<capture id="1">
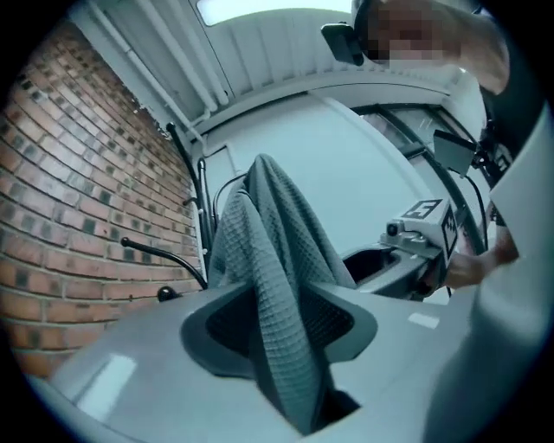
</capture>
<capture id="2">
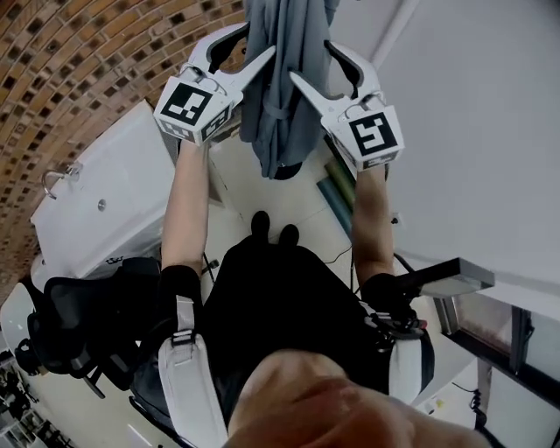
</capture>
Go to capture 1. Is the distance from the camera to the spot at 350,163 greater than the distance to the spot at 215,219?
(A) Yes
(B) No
(A)

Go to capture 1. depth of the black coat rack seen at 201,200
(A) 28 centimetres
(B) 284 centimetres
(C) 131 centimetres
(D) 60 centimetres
(A)

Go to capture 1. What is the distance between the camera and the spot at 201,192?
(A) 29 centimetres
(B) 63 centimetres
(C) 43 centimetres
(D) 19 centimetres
(A)

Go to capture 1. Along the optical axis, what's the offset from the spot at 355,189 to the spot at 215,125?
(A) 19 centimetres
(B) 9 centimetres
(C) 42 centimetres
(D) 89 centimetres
(C)

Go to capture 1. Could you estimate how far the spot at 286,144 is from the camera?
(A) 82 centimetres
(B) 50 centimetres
(A)

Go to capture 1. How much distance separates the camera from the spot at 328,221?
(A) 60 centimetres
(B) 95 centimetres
(A)

